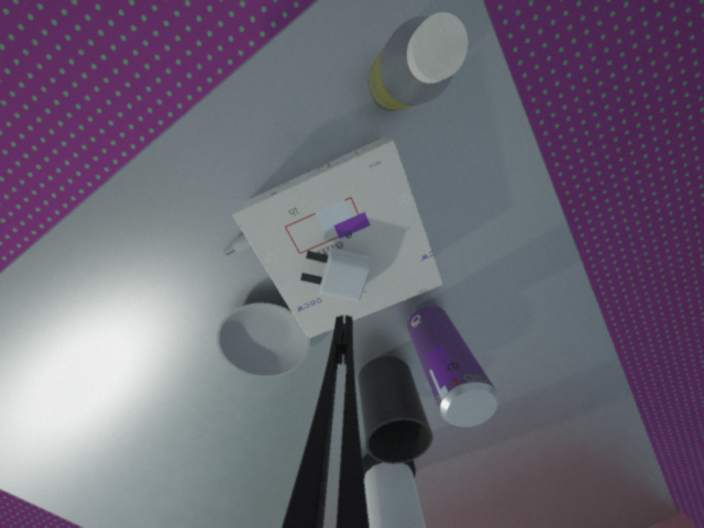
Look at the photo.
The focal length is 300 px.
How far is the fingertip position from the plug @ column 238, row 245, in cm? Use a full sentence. The separation between the fingertips and the plug @ column 238, row 245 measures 18.3 cm.
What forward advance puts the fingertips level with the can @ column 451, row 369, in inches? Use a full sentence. Projected onto the approach axis, the distance from the fingertips to the can @ column 451, row 369 comes to 2.5 in.
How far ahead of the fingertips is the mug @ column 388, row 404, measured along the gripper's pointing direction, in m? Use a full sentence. The approach depth from the fingertips to the mug @ column 388, row 404 is about 0.094 m.
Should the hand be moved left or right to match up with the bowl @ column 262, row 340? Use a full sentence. Measured against the claw, the bowl @ column 262, row 340 lies left.
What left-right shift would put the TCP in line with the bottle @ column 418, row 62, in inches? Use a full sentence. I need to move sideways to line up with the bottle @ column 418, row 62, and the move is 1.5 in to the right.
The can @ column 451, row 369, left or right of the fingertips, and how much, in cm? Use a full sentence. In the left-right direction, the can @ column 451, row 369 is displaced from the claw by 9.4 cm to the right.
